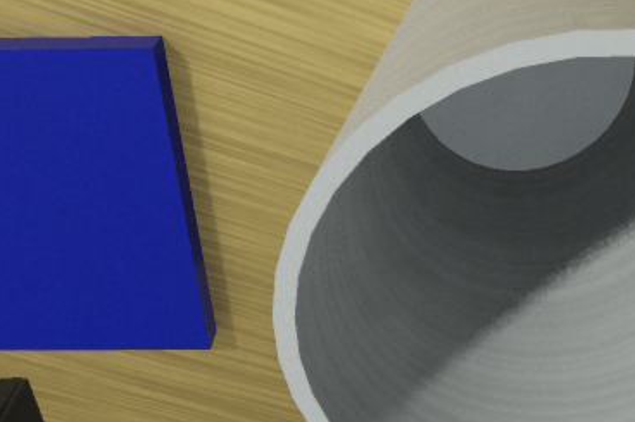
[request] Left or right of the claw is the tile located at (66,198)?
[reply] left
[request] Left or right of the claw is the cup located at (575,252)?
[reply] right
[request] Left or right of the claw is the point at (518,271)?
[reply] right
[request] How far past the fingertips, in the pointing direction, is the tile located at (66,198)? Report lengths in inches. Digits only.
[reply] 3.9
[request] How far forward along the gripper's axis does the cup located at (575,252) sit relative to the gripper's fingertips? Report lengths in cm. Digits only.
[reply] 6.8
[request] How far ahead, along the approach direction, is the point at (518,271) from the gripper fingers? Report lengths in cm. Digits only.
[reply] 6.3
